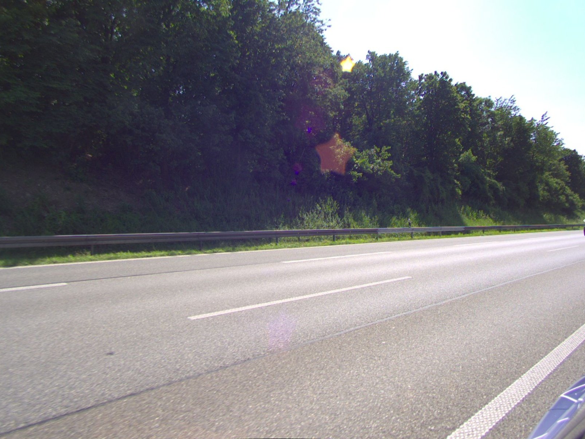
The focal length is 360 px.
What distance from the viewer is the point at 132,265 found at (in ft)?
33.2

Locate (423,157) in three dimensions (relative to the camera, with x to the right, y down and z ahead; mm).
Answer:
(15570, -7067, 43604)

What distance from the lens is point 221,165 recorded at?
23.7 metres

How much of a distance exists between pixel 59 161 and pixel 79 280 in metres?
13.5

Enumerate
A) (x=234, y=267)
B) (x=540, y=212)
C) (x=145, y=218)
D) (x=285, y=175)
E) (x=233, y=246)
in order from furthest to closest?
1. (x=540, y=212)
2. (x=285, y=175)
3. (x=145, y=218)
4. (x=233, y=246)
5. (x=234, y=267)

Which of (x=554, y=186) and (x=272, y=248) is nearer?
(x=272, y=248)

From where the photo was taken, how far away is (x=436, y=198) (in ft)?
133

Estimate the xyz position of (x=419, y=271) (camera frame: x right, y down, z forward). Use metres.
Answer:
(3.35, 1.32, 9.73)

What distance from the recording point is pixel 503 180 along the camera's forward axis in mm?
55709

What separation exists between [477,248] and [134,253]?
14710 millimetres

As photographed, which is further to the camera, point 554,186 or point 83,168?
point 554,186

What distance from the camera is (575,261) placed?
496 inches

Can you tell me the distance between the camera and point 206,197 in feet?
67.1

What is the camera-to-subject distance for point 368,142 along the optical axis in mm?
35854

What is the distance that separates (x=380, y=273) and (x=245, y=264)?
3806mm

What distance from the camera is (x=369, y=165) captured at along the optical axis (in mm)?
29747

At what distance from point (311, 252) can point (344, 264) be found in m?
3.54

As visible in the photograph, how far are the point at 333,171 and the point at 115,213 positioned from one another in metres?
20.0

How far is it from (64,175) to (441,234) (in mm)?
24931

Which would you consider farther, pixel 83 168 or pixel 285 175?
pixel 285 175

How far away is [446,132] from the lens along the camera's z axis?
4438 centimetres

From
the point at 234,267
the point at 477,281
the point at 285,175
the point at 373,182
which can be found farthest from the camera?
the point at 373,182

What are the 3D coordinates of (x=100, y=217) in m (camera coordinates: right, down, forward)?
(-8.49, -0.08, 15.79)
